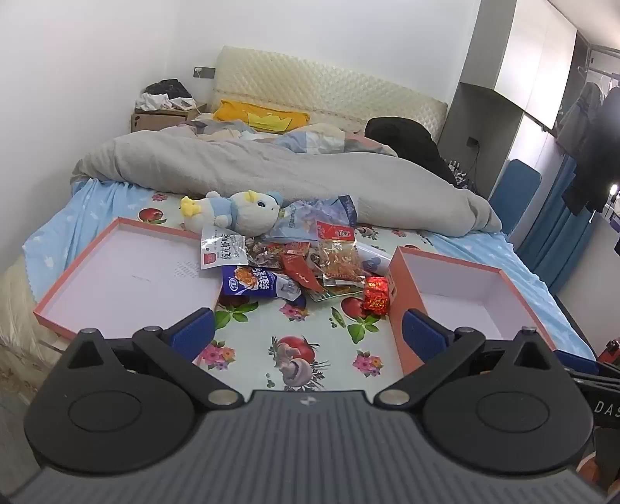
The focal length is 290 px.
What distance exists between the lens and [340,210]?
0.771 m

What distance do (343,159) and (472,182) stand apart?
5.333ft

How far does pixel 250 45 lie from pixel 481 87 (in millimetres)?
1759

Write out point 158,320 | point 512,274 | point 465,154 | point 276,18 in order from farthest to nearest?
point 465,154 > point 276,18 > point 512,274 > point 158,320

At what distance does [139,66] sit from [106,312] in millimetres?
1786

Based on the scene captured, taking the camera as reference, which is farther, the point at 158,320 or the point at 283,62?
the point at 283,62

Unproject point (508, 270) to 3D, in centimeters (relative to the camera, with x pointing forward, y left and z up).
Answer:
(93.8, -77.2, -10.6)

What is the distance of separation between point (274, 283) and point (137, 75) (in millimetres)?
1811

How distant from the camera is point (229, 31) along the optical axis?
1.703 meters

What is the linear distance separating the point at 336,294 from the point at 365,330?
100mm

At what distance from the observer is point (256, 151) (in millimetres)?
1014

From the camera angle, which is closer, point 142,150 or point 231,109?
point 142,150

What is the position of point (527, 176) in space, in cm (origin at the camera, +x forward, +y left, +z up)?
(161.4, -155.8, 48.1)

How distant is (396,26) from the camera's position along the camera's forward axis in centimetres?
171.1

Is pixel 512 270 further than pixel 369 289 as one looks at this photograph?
Yes

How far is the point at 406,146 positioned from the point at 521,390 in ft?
4.970

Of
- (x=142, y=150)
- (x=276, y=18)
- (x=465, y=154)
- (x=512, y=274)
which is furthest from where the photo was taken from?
(x=465, y=154)

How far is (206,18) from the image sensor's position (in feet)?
5.296

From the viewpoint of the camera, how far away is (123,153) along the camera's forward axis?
74.7 cm

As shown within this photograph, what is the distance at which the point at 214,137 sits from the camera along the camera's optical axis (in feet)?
4.077

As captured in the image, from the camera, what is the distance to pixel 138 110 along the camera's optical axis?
156.4 centimetres

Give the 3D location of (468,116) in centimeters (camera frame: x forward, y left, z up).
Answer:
(203.7, -134.6, 107.8)

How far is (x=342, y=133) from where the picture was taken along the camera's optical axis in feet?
4.168
